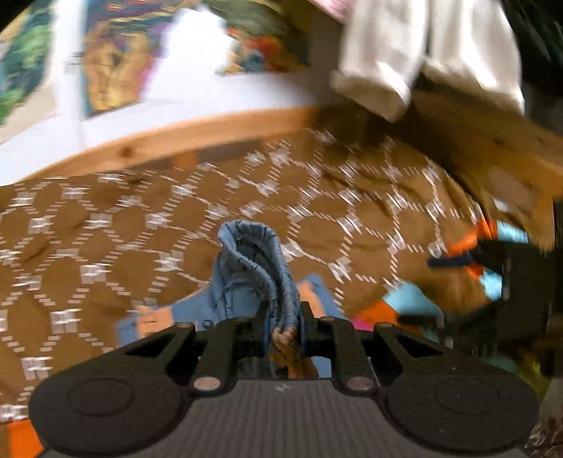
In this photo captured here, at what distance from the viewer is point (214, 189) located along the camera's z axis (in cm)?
43.6

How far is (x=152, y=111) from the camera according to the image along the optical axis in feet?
1.39

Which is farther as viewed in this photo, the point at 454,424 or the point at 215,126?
the point at 215,126

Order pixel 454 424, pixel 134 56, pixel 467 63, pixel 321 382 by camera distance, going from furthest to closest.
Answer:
pixel 134 56 > pixel 467 63 > pixel 321 382 > pixel 454 424

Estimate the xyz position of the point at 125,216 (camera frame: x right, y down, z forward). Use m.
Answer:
(-0.238, -0.042, 0.339)

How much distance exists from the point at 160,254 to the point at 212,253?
7.0cm

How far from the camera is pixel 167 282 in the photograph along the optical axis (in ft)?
0.95

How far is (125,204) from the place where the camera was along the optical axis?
1.151ft

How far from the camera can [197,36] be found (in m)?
0.38

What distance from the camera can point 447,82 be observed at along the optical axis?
1.042 ft

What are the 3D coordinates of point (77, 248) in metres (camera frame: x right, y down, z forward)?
(-0.274, 0.006, 0.266)

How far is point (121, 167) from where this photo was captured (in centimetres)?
38.8

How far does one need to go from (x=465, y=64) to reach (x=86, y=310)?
569 millimetres

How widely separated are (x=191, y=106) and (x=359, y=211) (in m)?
0.39

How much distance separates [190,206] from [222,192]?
0.212 feet

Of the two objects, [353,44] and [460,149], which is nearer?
[353,44]

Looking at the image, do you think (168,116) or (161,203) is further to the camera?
(168,116)

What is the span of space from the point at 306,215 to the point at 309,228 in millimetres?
26

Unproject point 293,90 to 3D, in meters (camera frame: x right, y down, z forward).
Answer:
(0.023, -0.370, 0.549)

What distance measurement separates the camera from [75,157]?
33.2 centimetres

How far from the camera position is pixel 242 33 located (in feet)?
1.39

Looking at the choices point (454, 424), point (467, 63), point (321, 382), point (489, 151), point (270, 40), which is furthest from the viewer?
point (270, 40)

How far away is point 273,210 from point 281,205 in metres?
0.02
